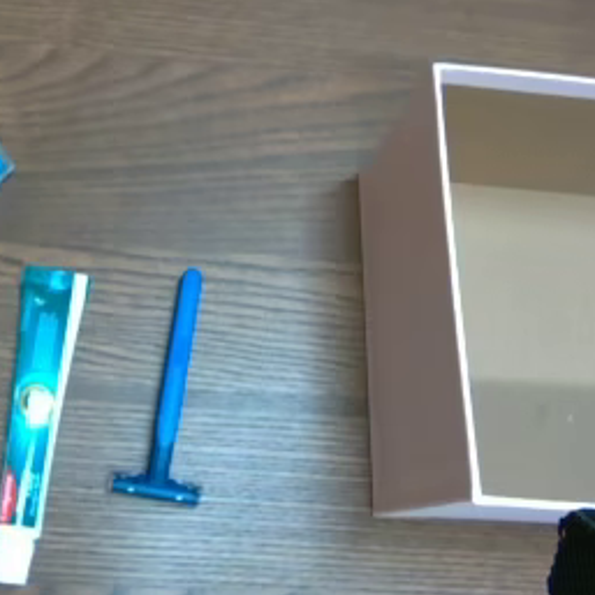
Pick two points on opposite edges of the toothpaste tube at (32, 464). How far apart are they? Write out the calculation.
True size ≈ 14.5 cm
Opposite edges: (18, 585), (56, 270)
Size in pixels = sqrt((56 - 18)^2 + (585 - 270)^2) = 317 px
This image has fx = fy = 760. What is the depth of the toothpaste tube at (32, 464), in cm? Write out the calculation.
Depth = focal length * true size / size in pixels = 760 * 14.5 / 317 = 34.8 cm
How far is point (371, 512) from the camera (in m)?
0.357
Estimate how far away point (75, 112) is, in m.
0.417
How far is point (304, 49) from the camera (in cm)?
45.0
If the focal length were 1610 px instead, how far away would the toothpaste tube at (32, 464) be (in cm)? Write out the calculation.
Depth = focal length * true size / size in pixels = 1610 * 14.5 / 317 = 73.6 cm
